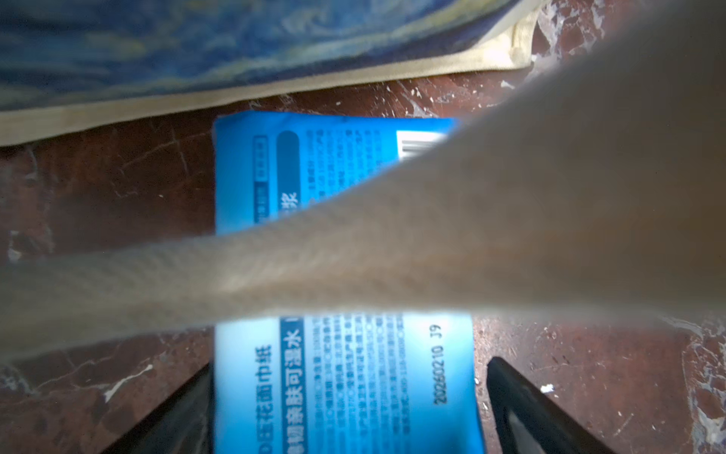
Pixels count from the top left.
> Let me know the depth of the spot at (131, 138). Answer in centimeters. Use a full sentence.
In this image, the depth of the spot at (131, 138) is roughly 14.9 cm.
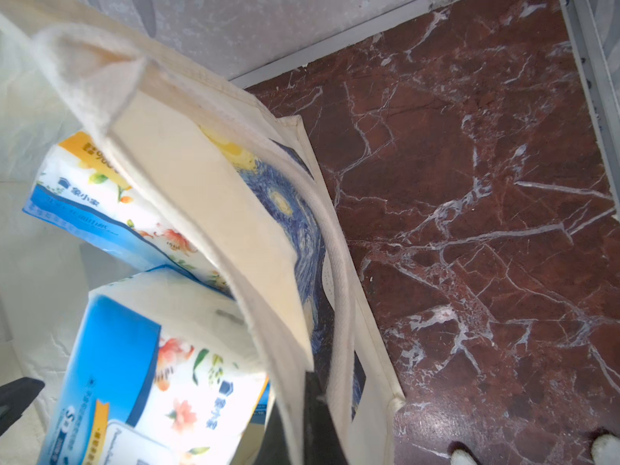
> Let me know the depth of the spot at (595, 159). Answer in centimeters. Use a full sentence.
In this image, the depth of the spot at (595, 159) is roughly 28.7 cm.
